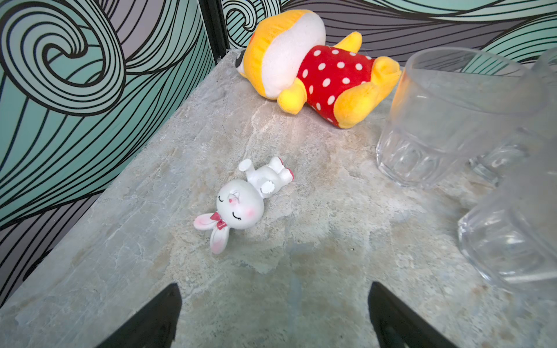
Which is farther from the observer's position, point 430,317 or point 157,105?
point 157,105

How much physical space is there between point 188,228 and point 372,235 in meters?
0.165

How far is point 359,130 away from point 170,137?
0.779 ft

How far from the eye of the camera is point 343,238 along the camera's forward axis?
16.9cm

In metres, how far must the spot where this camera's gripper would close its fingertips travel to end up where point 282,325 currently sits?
0.063

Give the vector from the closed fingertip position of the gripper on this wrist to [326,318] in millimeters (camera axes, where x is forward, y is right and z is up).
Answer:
(44, 38, -41)

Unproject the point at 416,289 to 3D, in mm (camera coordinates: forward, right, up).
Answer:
(145, 106, -77)

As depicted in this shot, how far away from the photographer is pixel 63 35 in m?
0.196

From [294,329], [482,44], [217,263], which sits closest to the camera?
[294,329]

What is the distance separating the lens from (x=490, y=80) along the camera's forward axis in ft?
0.535

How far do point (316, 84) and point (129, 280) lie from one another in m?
0.247

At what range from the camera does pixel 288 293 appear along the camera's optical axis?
14.8 centimetres

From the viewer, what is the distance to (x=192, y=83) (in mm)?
377

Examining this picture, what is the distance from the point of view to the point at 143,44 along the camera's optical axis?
0.275m

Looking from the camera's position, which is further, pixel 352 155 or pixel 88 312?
pixel 352 155

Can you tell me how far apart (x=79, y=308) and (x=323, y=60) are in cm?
30.3

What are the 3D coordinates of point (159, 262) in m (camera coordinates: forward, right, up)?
(0.165, -0.097, -0.066)

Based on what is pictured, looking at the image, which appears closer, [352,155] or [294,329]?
[294,329]

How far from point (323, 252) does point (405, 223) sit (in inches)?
3.12

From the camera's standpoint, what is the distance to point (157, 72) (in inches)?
11.92

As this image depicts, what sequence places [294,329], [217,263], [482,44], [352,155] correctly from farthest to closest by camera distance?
[482,44] > [352,155] > [217,263] > [294,329]

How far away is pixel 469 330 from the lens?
0.131m

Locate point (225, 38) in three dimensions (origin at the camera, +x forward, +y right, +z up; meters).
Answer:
(0.406, -0.102, 0.272)

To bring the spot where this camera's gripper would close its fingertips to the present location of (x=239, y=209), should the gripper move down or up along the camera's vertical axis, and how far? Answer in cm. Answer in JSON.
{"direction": "up", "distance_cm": 2.8}

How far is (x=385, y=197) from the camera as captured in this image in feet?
0.622

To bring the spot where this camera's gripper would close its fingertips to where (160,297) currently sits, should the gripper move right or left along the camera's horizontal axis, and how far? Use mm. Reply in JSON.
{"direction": "left", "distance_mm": 46}

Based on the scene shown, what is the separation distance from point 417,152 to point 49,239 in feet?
1.247
